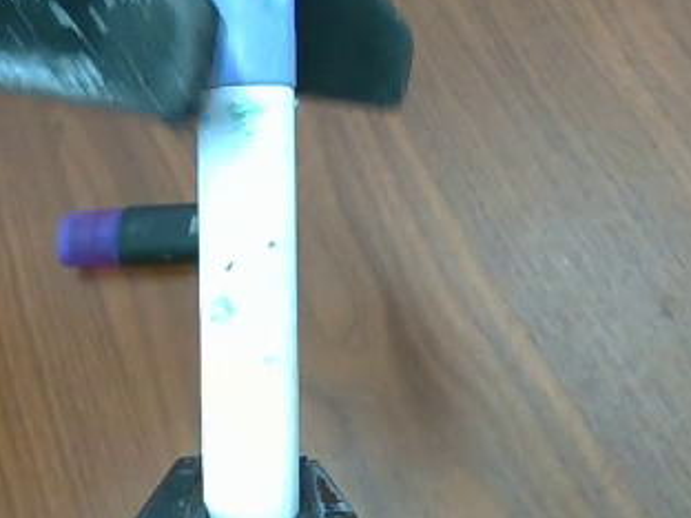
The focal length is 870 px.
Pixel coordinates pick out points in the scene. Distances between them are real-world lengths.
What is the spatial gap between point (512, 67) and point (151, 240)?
16.4cm

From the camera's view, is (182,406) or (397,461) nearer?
(397,461)

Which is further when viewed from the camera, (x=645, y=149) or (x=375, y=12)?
(x=645, y=149)

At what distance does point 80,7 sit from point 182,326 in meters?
0.279

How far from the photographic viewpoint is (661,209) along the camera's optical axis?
324mm

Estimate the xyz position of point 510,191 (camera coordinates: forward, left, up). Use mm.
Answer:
(345, -62, 25)

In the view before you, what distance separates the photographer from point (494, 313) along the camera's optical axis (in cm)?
32.6

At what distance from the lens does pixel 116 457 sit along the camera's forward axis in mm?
350

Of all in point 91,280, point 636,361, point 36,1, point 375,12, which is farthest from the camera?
point 91,280

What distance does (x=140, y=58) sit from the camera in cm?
9.4

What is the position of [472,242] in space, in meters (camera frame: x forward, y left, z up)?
(0.341, -0.048, 0.005)

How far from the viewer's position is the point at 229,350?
112mm

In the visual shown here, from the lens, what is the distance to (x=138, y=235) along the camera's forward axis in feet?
1.226

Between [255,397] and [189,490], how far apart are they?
0.79 inches

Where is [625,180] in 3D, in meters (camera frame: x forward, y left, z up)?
(0.333, -0.101, 0.027)

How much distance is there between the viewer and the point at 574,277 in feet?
1.058

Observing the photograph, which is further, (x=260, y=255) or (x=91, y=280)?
(x=91, y=280)

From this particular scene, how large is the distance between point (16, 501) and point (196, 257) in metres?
0.131

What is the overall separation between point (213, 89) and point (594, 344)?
0.747 feet

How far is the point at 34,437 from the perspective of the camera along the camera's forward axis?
0.367 m

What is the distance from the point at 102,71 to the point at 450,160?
272 mm

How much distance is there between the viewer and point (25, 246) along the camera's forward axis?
414 mm

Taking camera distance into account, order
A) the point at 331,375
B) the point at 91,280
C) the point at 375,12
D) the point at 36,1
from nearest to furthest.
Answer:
the point at 36,1 < the point at 375,12 < the point at 331,375 < the point at 91,280
